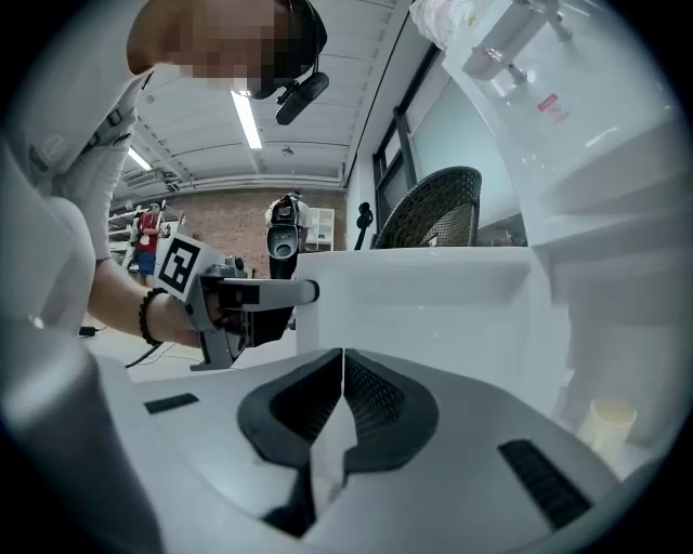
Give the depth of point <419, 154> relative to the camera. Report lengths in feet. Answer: Approximately 4.4 feet
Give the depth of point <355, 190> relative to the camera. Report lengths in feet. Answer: Approximately 8.4 feet
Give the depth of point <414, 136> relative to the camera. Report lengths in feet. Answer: Approximately 4.5 feet
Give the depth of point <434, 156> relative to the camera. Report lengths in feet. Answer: Approximately 3.7 feet
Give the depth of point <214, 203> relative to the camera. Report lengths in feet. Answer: Approximately 9.6 feet
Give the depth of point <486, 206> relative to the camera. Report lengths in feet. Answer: Approximately 2.4 feet
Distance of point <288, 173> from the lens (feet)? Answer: Approximately 10.6 feet
